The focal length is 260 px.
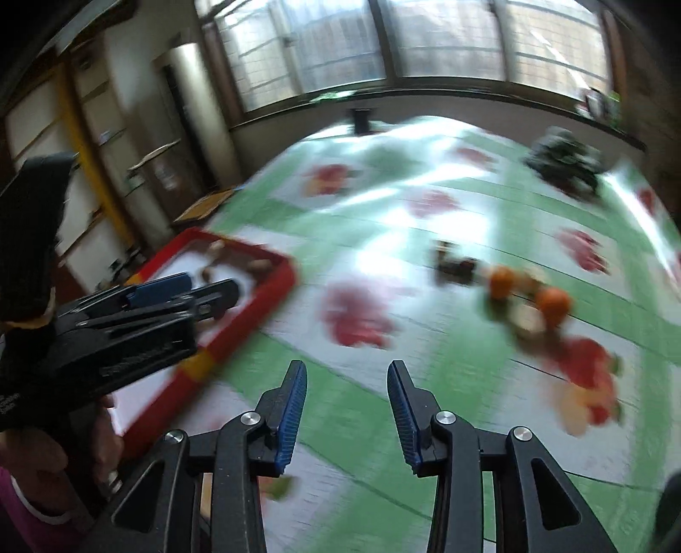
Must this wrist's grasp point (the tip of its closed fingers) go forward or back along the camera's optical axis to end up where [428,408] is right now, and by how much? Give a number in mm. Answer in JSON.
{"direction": "back", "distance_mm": 48}

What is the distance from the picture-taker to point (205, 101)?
4.260 feet

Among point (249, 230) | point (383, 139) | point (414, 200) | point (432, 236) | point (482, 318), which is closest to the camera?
point (482, 318)

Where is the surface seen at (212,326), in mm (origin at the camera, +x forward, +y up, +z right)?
(244, -26, -133)

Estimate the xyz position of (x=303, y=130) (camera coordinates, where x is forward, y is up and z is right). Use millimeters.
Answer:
(1411, 1087, -251)

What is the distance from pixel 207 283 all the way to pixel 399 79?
147.8 centimetres

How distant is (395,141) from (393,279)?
356 millimetres

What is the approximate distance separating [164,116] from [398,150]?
6.646ft

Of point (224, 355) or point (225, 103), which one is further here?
point (225, 103)

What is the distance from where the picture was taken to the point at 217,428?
0.18m

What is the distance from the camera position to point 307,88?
134.4 cm

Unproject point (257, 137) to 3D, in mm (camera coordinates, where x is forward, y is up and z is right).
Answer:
(1579, 1198, -620)

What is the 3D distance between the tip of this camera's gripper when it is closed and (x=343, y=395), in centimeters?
6.0

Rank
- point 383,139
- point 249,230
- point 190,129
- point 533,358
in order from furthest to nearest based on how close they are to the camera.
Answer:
point 190,129 → point 383,139 → point 249,230 → point 533,358

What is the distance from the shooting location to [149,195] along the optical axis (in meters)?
1.41

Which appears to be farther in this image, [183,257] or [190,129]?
[190,129]

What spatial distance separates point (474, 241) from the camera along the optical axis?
263 millimetres

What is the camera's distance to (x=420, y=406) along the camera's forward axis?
82mm

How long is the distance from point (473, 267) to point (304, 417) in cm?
19.8

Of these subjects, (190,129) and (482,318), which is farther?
(190,129)

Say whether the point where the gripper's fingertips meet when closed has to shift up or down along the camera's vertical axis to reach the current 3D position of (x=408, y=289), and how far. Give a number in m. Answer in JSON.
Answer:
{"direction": "up", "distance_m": 0.047}

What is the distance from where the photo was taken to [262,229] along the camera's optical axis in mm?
378

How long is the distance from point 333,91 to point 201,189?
115.2cm

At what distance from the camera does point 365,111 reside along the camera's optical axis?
46.2 centimetres

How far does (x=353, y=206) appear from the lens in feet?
1.19

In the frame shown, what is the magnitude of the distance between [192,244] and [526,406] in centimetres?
48.5

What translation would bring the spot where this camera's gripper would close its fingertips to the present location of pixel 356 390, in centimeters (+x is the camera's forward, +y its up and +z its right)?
(5.2, -2.8, 0.9)
